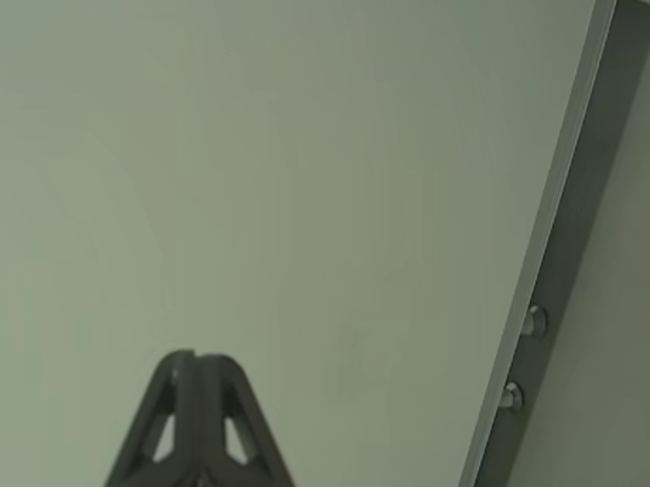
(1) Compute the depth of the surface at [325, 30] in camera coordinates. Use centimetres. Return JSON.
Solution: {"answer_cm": 61.5}
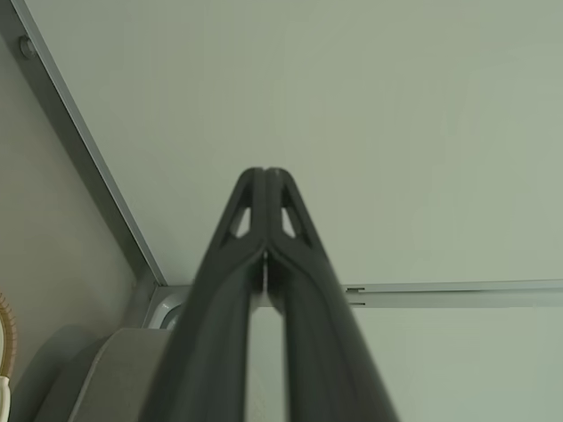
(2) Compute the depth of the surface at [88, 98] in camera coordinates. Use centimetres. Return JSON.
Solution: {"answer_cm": 63.3}
